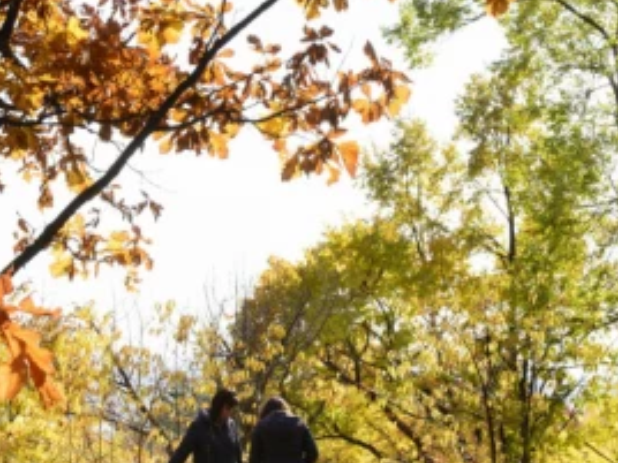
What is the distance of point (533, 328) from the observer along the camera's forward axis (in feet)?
40.6

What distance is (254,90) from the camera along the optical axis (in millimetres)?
5029

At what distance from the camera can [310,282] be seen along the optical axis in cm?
2281

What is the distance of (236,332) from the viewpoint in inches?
692

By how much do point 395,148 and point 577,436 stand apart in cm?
558

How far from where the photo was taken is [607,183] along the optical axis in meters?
18.2

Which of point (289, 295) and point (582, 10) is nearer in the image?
point (582, 10)

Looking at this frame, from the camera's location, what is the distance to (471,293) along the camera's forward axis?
41.1 ft

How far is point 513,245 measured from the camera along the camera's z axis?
17.2 m

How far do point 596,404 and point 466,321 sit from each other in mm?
3815

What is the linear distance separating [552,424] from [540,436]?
100cm

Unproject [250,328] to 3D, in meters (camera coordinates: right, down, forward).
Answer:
(-0.94, 1.53, 17.85)

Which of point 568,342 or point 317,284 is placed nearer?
point 568,342

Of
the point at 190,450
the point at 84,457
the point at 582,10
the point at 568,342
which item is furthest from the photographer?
the point at 582,10

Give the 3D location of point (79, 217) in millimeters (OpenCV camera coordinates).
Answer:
(-1227, -75, 5934)

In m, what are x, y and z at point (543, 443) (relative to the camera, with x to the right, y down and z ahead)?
(2.78, 2.51, 13.51)

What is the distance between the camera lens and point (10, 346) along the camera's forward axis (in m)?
2.40

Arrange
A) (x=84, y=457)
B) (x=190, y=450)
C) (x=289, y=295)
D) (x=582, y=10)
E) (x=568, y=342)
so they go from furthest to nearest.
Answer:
(x=289, y=295)
(x=582, y=10)
(x=84, y=457)
(x=568, y=342)
(x=190, y=450)

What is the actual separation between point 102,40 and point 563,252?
34.3 feet

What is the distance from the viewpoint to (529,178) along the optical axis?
54.3 ft

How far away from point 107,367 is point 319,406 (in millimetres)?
7876

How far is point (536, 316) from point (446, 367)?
1456 millimetres
